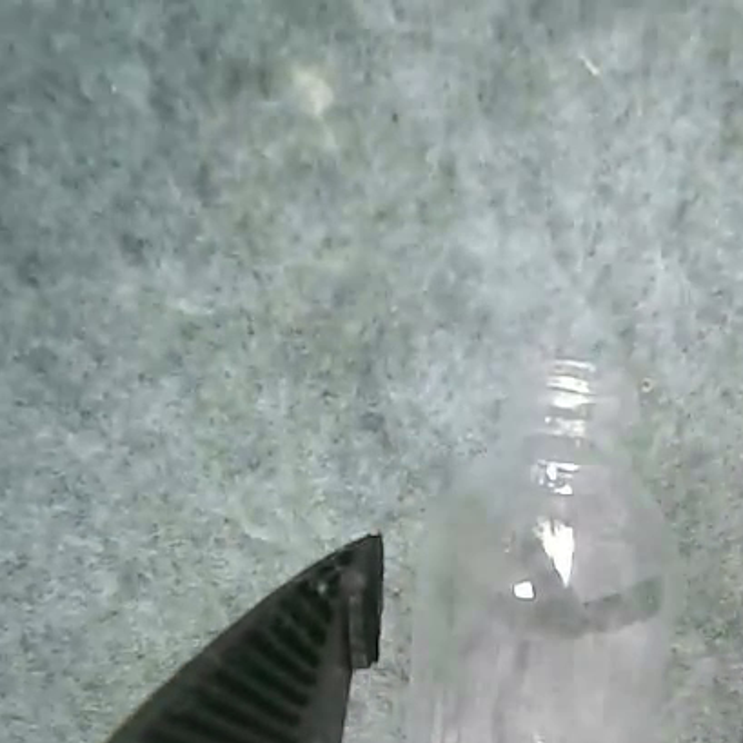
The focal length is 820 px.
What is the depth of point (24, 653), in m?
0.163
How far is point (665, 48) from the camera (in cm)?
13.9
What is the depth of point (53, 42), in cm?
13.0
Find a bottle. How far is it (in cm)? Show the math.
Position in the image: (544, 582)
Edges: (417, 610), (667, 628)
Apparent size = √((667 − 417)² + (628 − 610)²) = 251 px
Physical size ≈ 5.2 cm
Distance from the camera = focal length × physical size ÷ apparent size = 820 × 5.2 ÷ 251 = 17.0 cm
